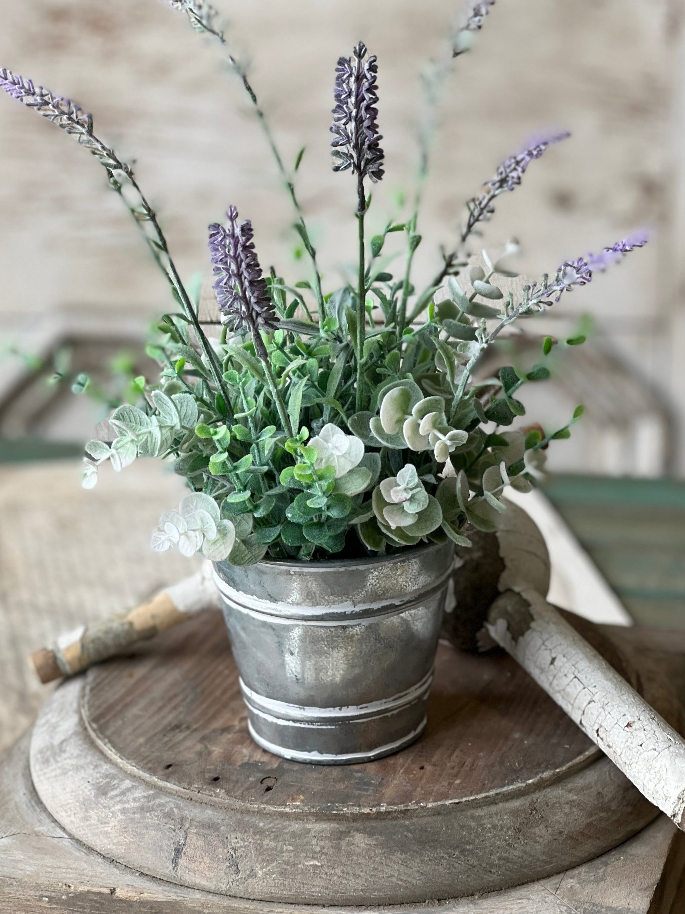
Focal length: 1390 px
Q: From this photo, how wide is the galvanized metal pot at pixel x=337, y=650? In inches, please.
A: 5 in, roughly.
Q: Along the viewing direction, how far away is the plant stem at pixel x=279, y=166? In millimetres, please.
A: It's roughly 651 mm from the lens.
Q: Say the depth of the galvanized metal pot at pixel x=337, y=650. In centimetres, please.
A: The galvanized metal pot at pixel x=337, y=650 sits about 68 cm away.
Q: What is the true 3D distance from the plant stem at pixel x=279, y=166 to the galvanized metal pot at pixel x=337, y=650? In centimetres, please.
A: That's roughly 23 cm.
